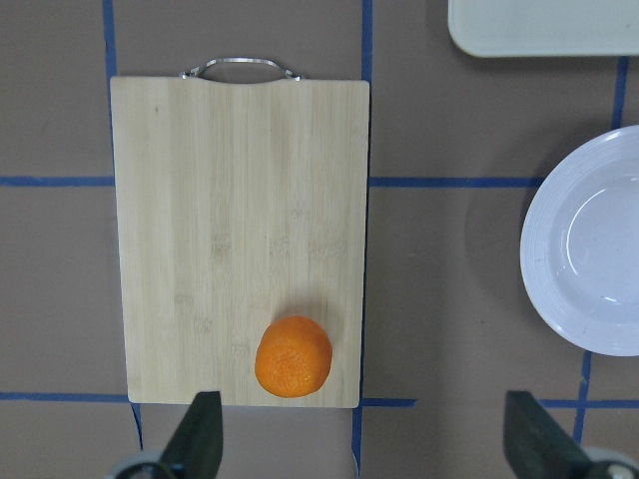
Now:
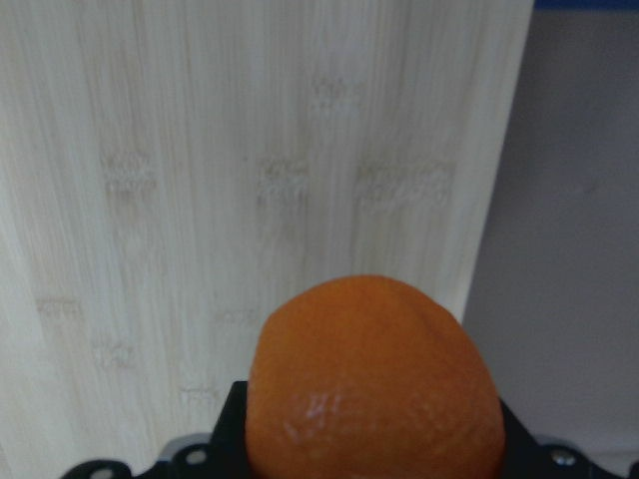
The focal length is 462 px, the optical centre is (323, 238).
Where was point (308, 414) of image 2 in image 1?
moved
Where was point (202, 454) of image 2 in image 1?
on the gripper
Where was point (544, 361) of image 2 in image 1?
[448, 334]
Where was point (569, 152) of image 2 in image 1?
[432, 218]
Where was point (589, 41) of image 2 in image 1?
[428, 171]
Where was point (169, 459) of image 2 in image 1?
on the gripper
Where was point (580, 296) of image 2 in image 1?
[458, 293]
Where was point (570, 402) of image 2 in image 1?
[472, 363]
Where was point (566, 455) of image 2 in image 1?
on the gripper
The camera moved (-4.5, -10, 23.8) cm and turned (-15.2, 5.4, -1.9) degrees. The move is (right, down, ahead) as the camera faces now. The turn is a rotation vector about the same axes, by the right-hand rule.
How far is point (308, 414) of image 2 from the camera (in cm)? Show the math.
In image 1: it moved, so can't triangulate
Depth by eye ≈ 10.7 cm
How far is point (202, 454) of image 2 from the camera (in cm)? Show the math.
In image 1: it moves with the camera, so can't triangulate
Depth by eye ≈ 10.6 cm
